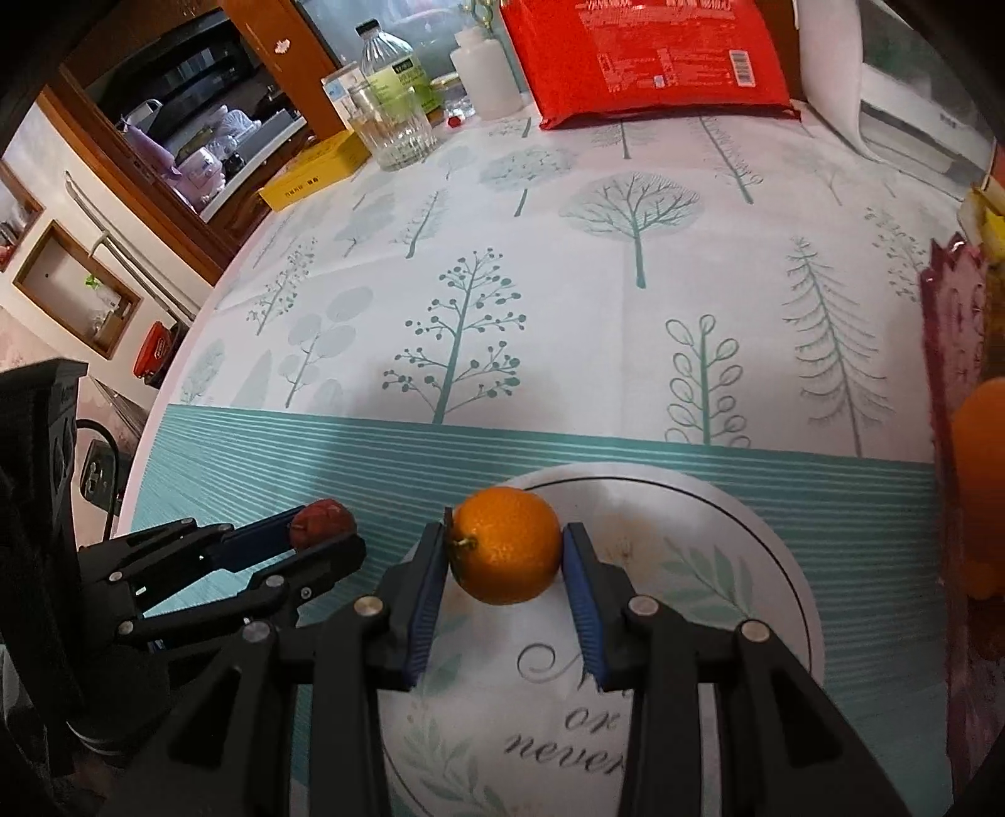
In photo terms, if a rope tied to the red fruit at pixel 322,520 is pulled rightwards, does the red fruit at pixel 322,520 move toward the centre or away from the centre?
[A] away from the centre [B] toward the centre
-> B
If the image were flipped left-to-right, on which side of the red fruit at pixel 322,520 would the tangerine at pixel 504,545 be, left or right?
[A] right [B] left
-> B
